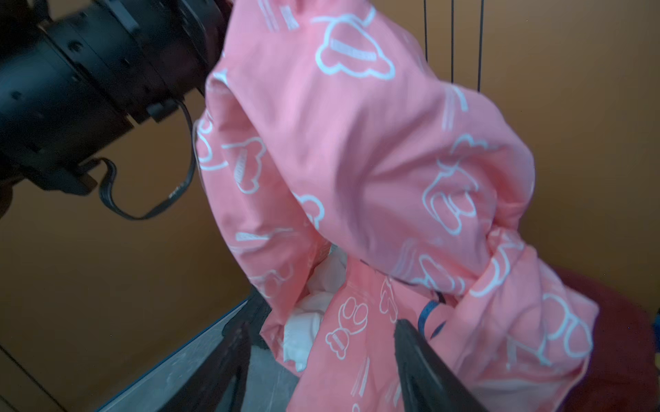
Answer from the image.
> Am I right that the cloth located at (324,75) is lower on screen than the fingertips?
no
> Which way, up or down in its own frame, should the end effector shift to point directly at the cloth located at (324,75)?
up
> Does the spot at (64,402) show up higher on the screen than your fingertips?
no
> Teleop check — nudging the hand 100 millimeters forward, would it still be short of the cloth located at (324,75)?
no
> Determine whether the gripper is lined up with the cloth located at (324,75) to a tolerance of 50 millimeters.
no
